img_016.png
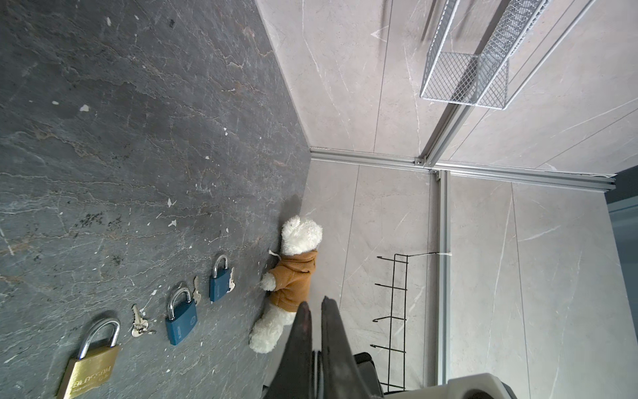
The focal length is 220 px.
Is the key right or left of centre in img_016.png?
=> left
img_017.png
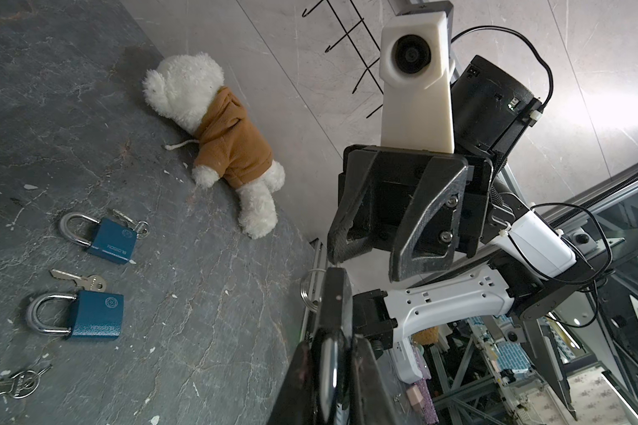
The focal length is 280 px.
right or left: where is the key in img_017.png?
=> left
